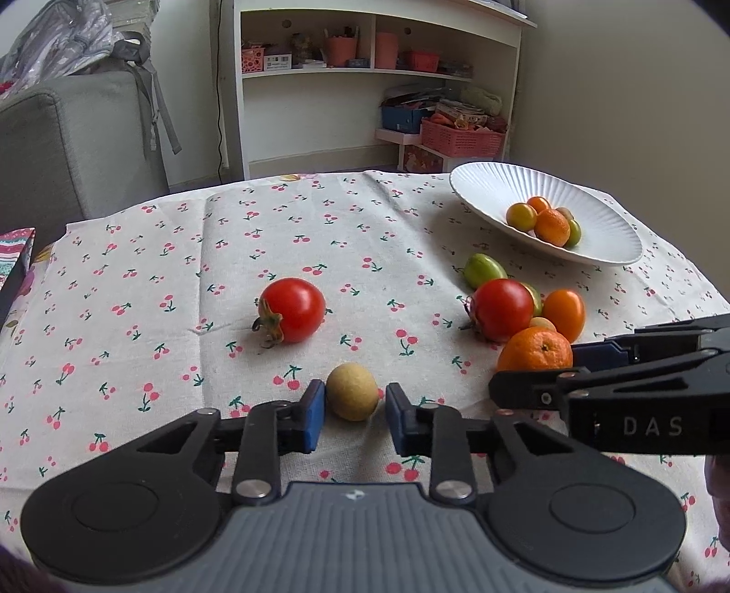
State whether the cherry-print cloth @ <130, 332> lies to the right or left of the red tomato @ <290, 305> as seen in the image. left
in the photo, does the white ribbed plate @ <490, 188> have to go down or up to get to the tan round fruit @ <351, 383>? down
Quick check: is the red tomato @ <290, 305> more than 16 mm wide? yes
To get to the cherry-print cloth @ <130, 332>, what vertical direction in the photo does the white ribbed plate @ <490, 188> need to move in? down
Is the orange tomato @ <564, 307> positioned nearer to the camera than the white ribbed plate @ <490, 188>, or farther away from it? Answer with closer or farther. closer
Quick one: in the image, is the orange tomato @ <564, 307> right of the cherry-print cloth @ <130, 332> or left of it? right
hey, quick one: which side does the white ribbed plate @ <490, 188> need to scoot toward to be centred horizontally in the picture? left
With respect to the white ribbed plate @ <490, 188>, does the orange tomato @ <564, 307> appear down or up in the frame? down
